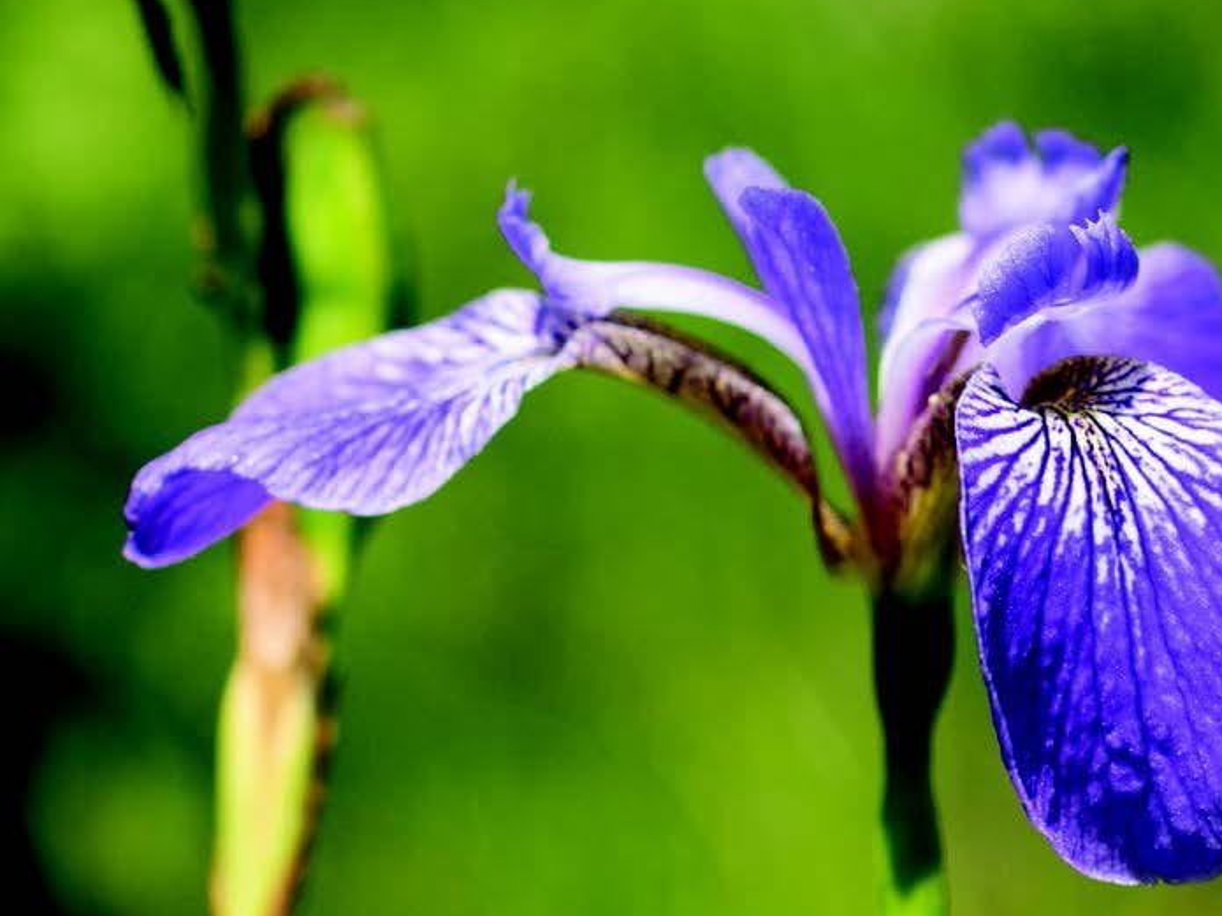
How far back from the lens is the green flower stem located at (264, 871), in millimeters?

About 282 mm

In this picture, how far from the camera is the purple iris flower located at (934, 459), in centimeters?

About 25.9 cm

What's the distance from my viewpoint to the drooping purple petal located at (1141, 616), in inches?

About 9.4 in

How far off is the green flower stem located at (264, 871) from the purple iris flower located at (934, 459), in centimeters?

About 6.2 cm

